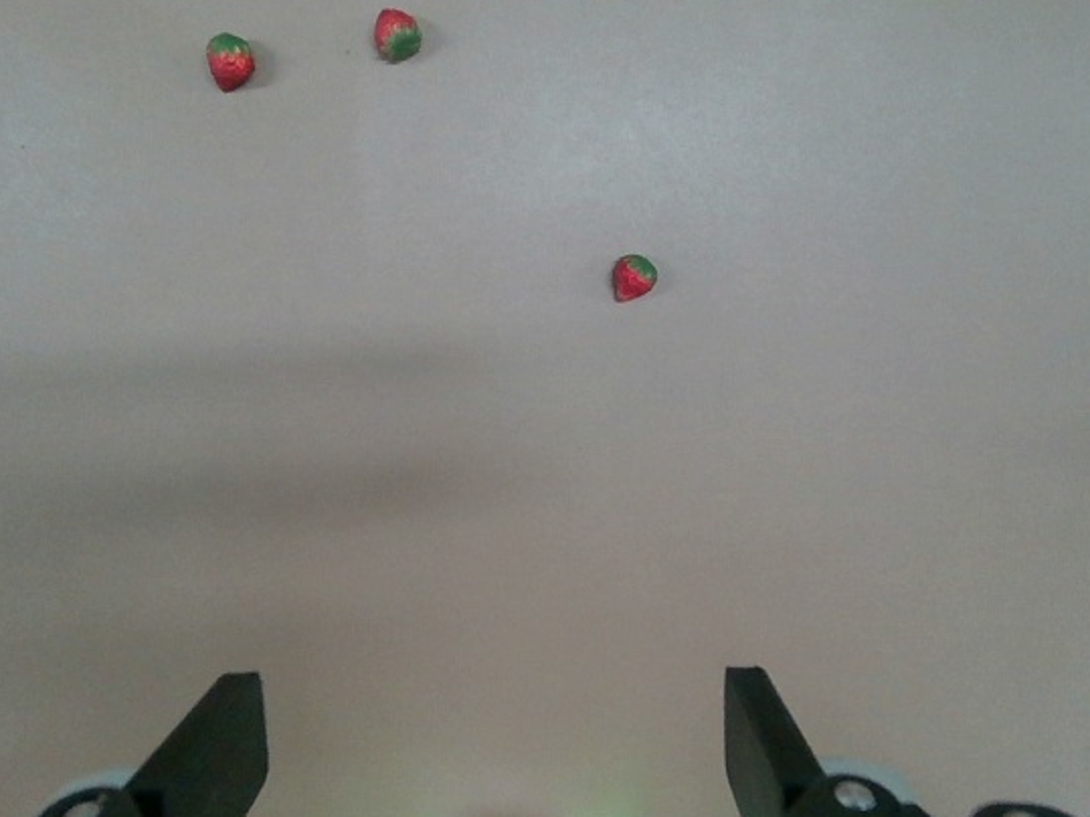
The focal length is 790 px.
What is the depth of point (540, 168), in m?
0.59
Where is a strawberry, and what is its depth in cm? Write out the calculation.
Position in the image: (395, 27)
Edge pixels: (398, 11), (398, 61)
Size in pixels = 61 - 11 = 50 px
True size ≈ 3.3 cm
Distance = focal length * true size / size in pixels = 790 * 3.3 / 50 = 52.1 cm
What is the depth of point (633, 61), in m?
0.58
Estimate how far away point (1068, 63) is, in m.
0.59
